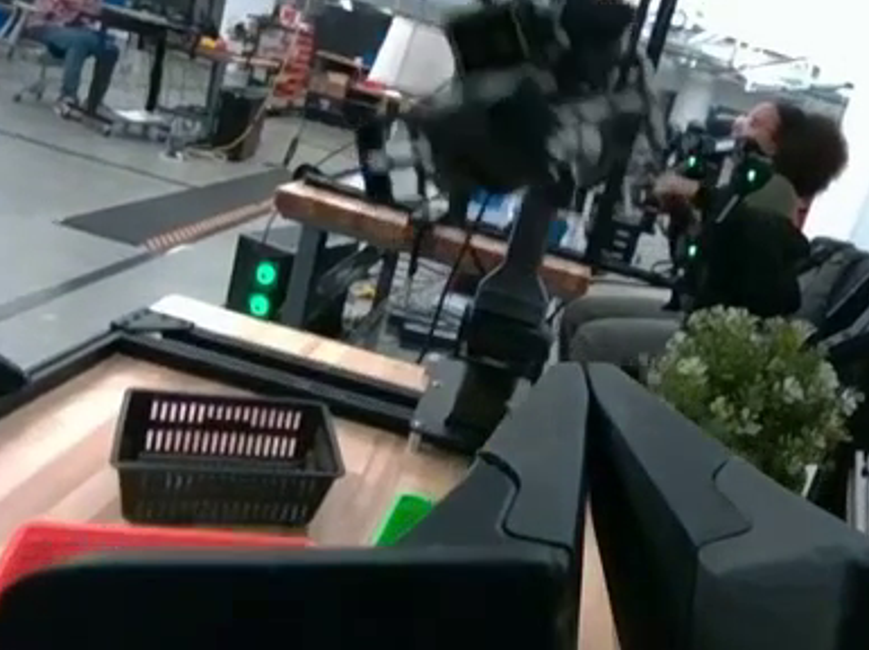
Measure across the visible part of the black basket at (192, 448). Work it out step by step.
Real span ≈ 16.4 cm
Edge pixels: (113, 454), (343, 468)
Apparent span = √((343 − 113)² + (468 − 454)²) = 230 px
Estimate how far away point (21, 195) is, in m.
3.774
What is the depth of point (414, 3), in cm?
511.3
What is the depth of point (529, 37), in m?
0.444
